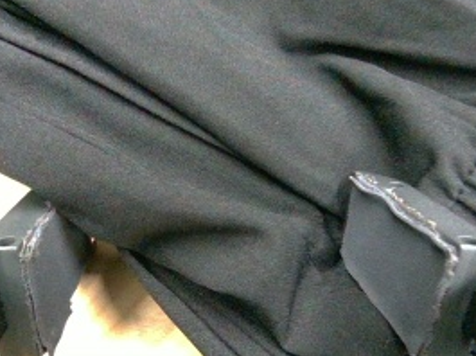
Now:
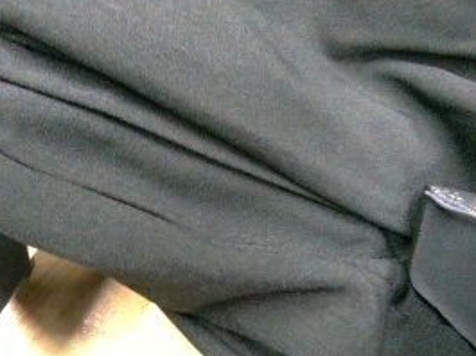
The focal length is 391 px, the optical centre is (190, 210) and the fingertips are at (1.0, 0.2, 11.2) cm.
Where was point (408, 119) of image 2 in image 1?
out of view
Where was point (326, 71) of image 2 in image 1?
[416, 43]
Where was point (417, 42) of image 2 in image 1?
out of view
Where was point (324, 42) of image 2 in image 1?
[423, 21]
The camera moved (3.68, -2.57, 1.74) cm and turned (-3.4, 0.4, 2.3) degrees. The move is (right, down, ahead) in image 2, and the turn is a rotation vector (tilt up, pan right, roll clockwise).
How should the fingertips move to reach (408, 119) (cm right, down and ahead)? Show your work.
Match in image 1: out of view, so can't triangulate
Estimated depth ~ 10.5 cm
Right of the camera = (x - centre x) * depth / focal length = (408 - 190) * 10.5 / 391 = 5.9 cm
Down from the camera = (y - centre y) * depth / focal length = (119 - 210) * 10.5 / 391 = -2.4 cm
Offset = (right, down, depth) - fingertips = (5.9, -2.4, 10.5) - (1.0, 0.2, 11.2) = (4.9, -2.6, -0.7) cm
Between the fingers? no
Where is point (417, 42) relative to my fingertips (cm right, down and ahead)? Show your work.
Match in image 1: out of view, so can't triangulate
Estimated depth ~ 10.7 cm
Right of the camera = (x - centre x) * depth / focal length = (417 - 190) * 10.7 / 391 = 6.2 cm
Down from the camera = (y - centre y) * depth / focal length = (42 - 210) * 10.7 / 391 = -4.6 cm
Offset = (right, down, depth) - fingertips = (6.2, -4.6, 10.7) - (1.0, 0.2, 11.2) = (5.2, -4.8, -0.5) cm
Between the fingers? no
